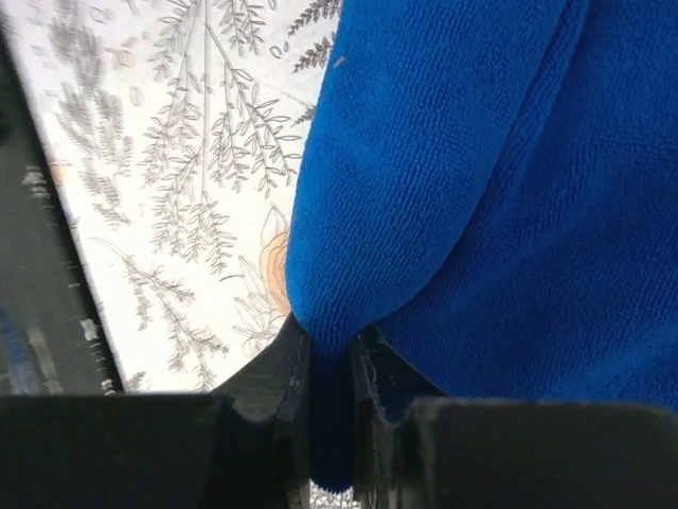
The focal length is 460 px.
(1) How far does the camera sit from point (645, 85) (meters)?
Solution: About 0.114 meters
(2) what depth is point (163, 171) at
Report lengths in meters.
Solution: About 0.190 meters
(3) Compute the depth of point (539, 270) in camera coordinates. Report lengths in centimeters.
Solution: About 12.8 centimeters
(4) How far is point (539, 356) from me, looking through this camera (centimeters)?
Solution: About 13.0 centimeters
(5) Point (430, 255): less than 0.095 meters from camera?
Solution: No
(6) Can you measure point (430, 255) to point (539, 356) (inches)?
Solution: About 1.8 inches
